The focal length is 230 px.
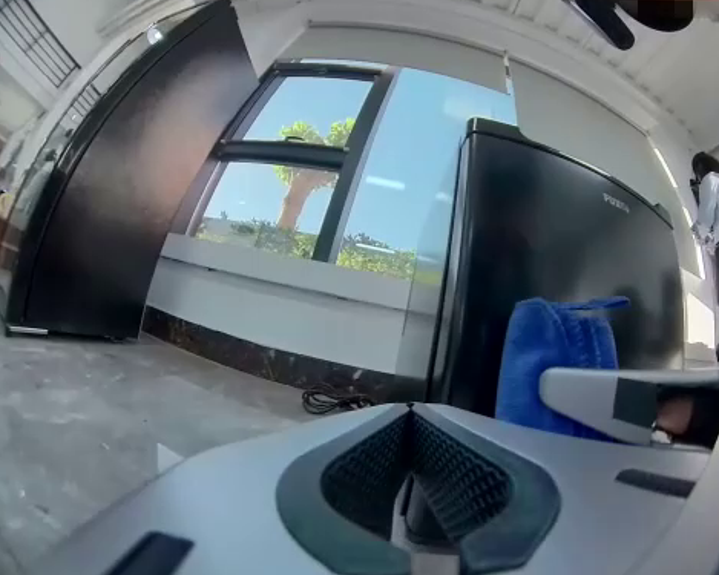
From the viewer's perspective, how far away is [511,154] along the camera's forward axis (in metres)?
0.200

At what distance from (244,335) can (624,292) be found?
2.877 feet

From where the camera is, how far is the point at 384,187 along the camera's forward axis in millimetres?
1108

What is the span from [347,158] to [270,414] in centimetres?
112.7

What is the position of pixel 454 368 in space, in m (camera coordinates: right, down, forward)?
(0.076, 0.067, 0.172)

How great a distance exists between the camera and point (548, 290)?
17.0 centimetres

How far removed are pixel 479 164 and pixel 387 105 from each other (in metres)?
1.426

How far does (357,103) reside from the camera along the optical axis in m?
1.280

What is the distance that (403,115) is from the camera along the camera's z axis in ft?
3.928

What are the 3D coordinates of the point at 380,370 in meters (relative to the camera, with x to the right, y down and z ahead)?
(0.057, 0.241, 0.648)

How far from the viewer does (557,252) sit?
174mm

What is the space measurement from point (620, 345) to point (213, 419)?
603 mm

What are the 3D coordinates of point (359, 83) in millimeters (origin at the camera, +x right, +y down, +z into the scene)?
(-63, -1411, 1325)

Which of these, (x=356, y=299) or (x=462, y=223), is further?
(x=356, y=299)

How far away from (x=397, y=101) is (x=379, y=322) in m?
1.398

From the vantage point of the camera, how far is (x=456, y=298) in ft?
0.609

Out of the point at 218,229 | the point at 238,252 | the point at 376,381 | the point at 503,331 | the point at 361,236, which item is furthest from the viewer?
the point at 218,229

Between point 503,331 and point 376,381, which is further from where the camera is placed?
point 376,381

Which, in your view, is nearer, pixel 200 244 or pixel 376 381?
pixel 376 381

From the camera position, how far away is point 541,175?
0.190 meters

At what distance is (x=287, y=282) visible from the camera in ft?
2.371

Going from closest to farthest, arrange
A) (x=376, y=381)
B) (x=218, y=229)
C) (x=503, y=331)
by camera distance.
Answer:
(x=503, y=331) → (x=376, y=381) → (x=218, y=229)

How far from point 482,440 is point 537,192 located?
0.804 ft
